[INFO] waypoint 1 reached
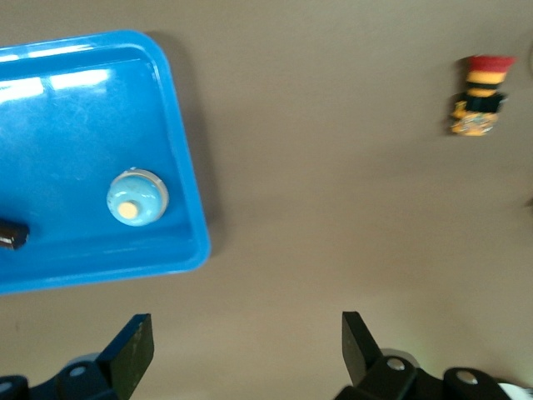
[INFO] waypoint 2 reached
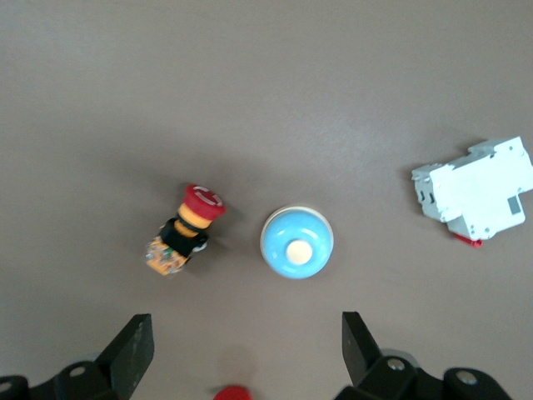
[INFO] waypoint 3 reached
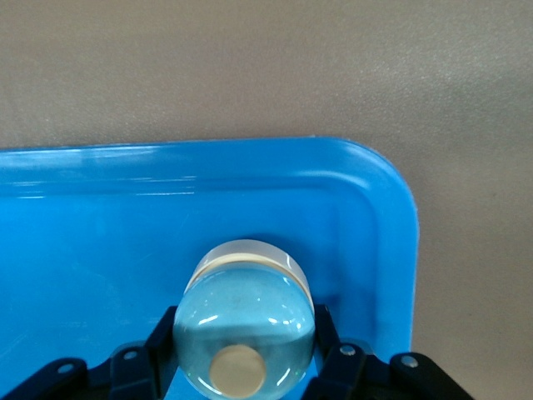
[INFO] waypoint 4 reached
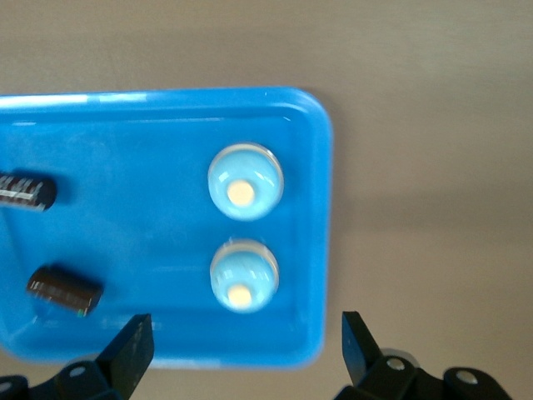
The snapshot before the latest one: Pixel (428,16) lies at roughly 13.0 centimeters from the camera.
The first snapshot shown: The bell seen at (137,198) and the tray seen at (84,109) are 11.1 centimeters apart.
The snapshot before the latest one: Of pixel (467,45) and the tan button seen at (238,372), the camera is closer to the tan button seen at (238,372).
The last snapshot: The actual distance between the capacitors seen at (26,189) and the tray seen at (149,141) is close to 11.5 centimeters.
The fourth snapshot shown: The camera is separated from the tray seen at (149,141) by 28.1 centimeters.
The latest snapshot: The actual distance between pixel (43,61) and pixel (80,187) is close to 10.8 centimeters.
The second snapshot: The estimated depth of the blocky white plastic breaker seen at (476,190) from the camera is 25.1 centimeters.
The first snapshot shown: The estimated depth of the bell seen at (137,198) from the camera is 34.3 centimeters.
